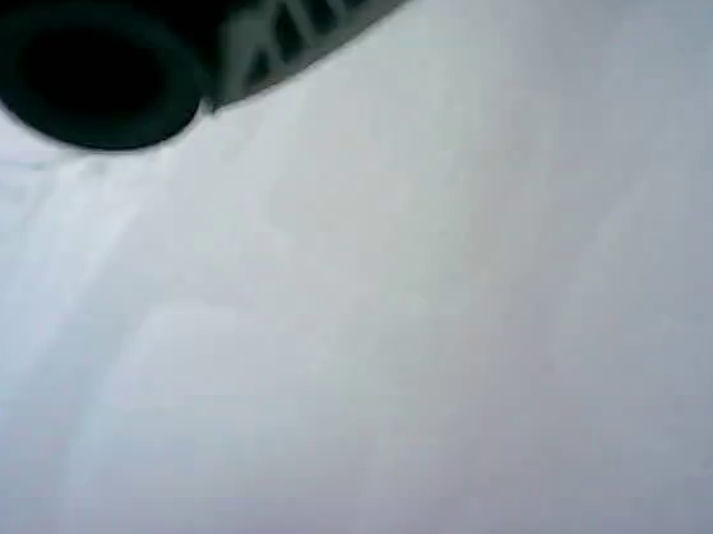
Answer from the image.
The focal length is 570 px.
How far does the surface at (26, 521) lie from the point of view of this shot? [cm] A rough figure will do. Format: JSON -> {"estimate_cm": 26}
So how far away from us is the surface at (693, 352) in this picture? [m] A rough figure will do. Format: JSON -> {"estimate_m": 0.26}
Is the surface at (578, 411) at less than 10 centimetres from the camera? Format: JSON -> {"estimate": false}
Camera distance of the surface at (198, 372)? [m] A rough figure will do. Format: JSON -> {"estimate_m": 0.26}
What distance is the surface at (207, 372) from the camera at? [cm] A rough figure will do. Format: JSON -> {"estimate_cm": 26}
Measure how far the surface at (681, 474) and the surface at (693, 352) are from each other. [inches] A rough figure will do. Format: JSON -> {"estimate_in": 2}
